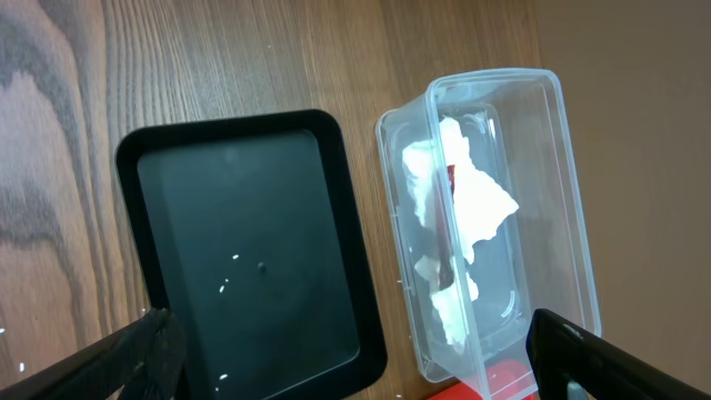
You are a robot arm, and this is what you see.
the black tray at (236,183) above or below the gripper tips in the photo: above
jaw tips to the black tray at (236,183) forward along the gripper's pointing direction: 241 millimeters
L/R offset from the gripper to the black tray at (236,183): left 113 millimeters
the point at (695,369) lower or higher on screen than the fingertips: lower
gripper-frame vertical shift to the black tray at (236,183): down 63 millimeters
